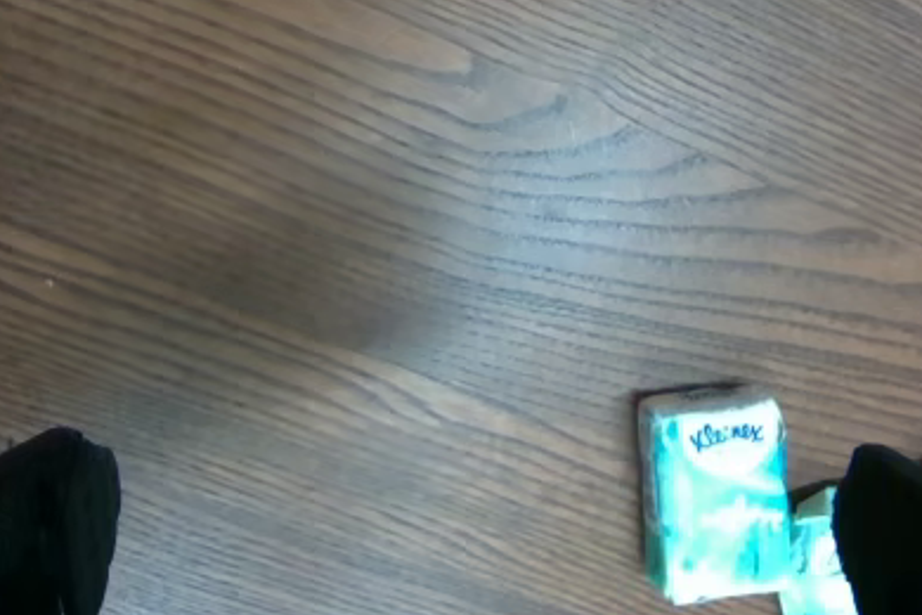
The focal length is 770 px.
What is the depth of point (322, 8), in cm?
28.4
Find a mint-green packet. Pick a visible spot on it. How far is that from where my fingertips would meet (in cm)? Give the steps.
Where the fingertips would meet: pixel (462, 480), depth ≈ 9.5 cm
Mint-green packet: pixel (710, 429), depth ≈ 28.5 cm
Forward = object depth - fingertip depth = 28.5 - 9.5 = 19.0 cm
Right of the fingertips ≈ 9.0 cm
Down from the fingertips ≈ 4.8 cm
Total distance = √(forward² + right² + down²) = √(19.0² + 9.0² + 4.8²) = 21.6 cm
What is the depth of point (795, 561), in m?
0.303
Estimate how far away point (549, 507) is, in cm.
30.8
